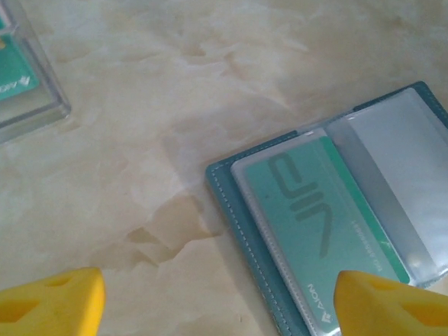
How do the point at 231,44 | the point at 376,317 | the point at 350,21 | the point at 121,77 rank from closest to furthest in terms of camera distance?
1. the point at 376,317
2. the point at 121,77
3. the point at 231,44
4. the point at 350,21

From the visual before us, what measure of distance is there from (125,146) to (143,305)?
0.080m

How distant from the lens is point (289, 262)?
0.141 m

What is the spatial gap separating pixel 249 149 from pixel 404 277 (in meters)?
0.100

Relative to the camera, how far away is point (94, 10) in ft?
0.618

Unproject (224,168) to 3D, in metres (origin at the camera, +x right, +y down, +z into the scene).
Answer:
(0.000, 0.001, 0.155)

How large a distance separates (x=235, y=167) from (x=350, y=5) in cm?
16.4

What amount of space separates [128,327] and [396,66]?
228 millimetres

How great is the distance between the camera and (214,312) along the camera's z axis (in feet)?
0.450

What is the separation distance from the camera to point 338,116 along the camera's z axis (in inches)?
7.28

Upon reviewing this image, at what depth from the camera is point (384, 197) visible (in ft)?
0.529

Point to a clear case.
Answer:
[23,104]

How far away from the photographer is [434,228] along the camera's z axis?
159mm

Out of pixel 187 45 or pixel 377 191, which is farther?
pixel 187 45

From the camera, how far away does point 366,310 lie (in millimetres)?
75

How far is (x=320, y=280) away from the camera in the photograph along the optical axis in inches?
5.53

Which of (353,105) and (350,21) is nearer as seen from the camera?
(353,105)

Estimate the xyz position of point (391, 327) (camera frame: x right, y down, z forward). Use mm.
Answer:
(37, 35, 66)
